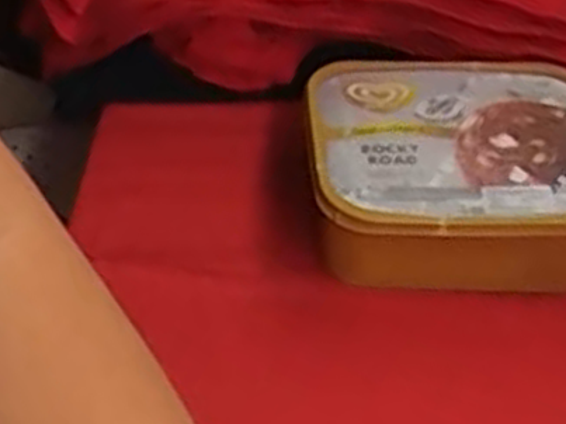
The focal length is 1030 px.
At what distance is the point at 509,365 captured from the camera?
0.63 meters

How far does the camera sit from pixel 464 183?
667 mm

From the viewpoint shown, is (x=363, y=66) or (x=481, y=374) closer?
(x=481, y=374)

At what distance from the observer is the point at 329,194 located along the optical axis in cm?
62.9

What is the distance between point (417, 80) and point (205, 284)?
0.21 metres

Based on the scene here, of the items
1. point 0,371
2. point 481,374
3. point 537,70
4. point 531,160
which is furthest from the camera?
point 537,70

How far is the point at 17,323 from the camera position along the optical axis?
1.128ft

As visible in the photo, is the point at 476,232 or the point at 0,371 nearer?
the point at 0,371

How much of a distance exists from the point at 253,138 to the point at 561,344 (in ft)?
0.89

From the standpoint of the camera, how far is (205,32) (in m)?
0.74

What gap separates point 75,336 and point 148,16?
442 millimetres

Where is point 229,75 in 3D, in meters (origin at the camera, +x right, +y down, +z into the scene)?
(-0.040, -0.102, 0.770)

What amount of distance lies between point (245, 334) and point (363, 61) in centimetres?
22.5

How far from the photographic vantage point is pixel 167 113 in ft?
2.59

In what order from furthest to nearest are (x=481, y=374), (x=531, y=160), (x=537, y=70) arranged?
(x=537, y=70)
(x=531, y=160)
(x=481, y=374)

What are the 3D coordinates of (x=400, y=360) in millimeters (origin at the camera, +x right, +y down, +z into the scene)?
(69, 88, 624)

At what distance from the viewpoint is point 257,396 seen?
59.7 centimetres

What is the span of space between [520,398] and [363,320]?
0.10 m

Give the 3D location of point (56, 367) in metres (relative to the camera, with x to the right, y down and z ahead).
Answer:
(-0.077, 0.053, 0.348)

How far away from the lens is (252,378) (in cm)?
60.7

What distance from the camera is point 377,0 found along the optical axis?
2.484ft

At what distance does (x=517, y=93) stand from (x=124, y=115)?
28.6cm

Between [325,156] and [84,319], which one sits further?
[325,156]
